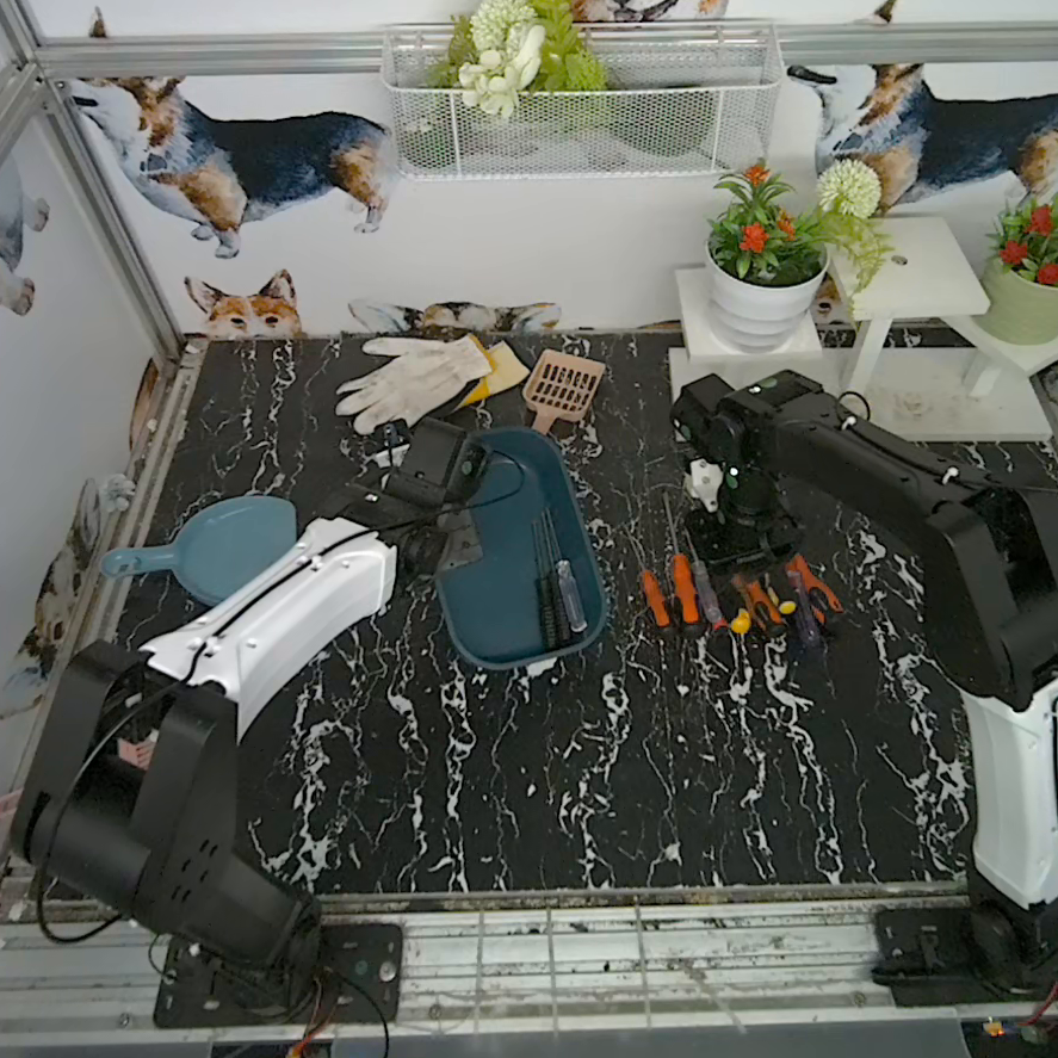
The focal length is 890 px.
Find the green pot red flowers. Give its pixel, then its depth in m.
(1039, 277), 0.939 m
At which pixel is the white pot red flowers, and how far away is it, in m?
(766, 263), 0.889 m
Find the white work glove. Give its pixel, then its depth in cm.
(425, 370), 117.6 cm
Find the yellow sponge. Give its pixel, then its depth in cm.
(503, 366), 119.2 cm
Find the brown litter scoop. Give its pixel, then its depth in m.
(567, 388), 1.182 m
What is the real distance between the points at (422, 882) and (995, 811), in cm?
48.6
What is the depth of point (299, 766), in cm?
86.9
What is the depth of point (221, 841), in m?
0.476
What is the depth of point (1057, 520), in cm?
57.0
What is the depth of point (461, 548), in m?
0.820
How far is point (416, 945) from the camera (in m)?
0.769
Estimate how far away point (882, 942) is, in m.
0.762
